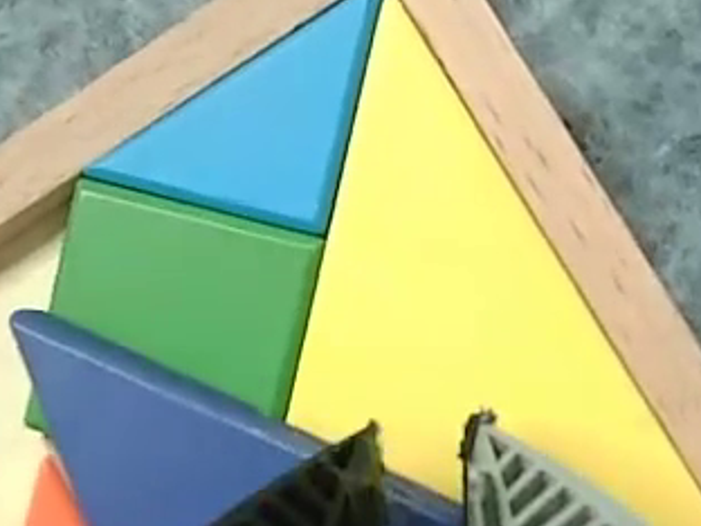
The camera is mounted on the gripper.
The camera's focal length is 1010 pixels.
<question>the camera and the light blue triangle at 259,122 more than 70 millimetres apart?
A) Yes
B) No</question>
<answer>A</answer>
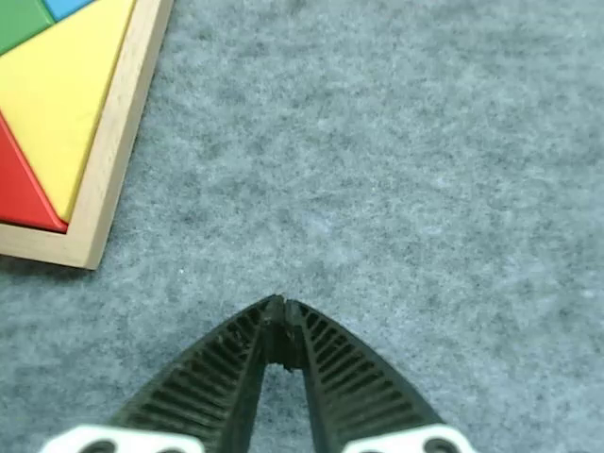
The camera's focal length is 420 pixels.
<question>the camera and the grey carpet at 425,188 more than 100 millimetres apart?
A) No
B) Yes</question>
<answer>B</answer>
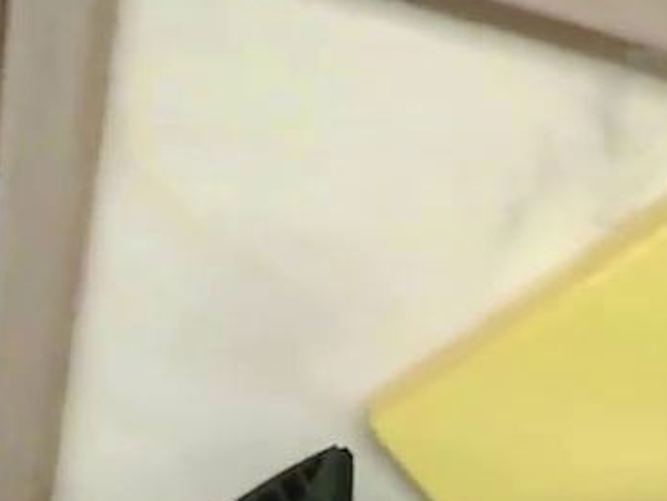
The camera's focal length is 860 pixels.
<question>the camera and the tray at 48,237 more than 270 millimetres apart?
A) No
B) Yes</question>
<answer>A</answer>
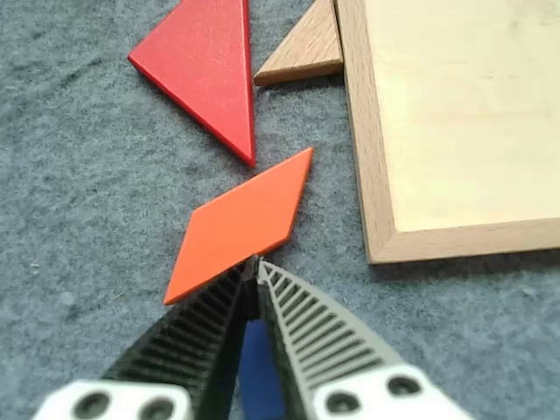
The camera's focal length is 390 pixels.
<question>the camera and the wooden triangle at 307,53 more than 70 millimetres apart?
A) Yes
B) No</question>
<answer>A</answer>
